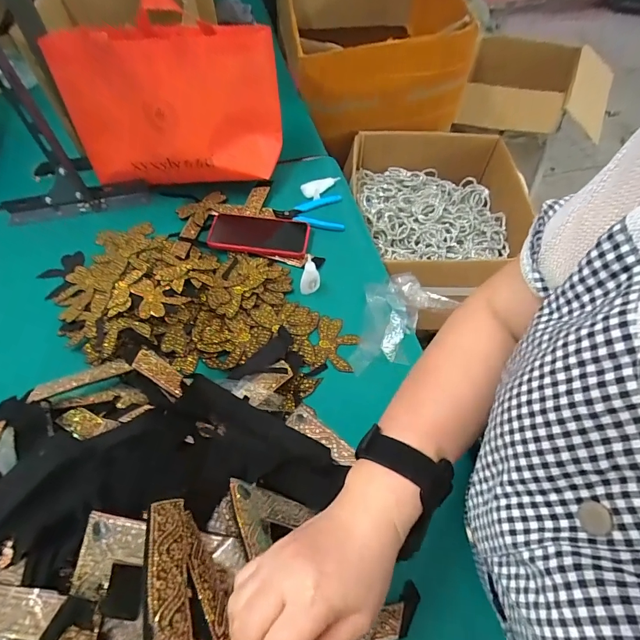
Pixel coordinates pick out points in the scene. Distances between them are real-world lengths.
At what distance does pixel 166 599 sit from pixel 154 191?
2.163 feet

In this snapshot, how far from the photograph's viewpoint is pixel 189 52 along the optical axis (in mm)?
562

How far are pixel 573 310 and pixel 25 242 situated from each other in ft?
2.721

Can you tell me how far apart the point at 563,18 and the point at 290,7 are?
5.790ft

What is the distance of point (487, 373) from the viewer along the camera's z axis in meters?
0.298

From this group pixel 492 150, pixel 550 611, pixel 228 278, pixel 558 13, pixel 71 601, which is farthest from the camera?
pixel 558 13

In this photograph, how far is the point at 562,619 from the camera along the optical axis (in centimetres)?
17.6

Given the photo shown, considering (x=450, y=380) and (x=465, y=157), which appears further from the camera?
(x=465, y=157)

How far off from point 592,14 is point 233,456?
2663mm

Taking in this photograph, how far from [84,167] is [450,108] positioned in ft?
2.822

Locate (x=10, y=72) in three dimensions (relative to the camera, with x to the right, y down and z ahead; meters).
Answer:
(-0.410, -0.328, 0.535)

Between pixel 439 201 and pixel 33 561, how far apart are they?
96.7cm

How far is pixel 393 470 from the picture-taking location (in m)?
0.278

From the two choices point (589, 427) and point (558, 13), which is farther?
point (558, 13)

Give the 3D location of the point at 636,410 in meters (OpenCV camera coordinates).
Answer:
(0.139, 0.040, 0.177)

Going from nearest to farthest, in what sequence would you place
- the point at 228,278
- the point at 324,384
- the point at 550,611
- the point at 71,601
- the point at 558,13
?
the point at 550,611
the point at 71,601
the point at 324,384
the point at 228,278
the point at 558,13

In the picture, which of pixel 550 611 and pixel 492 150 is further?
pixel 492 150

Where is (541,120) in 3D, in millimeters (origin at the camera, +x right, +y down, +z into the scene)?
(660, -594, 1200)

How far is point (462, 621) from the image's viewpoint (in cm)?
40.9

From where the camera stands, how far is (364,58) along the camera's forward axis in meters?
0.820

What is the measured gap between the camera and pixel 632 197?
0.689 feet

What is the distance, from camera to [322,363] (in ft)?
1.854

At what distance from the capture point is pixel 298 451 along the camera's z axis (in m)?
0.421
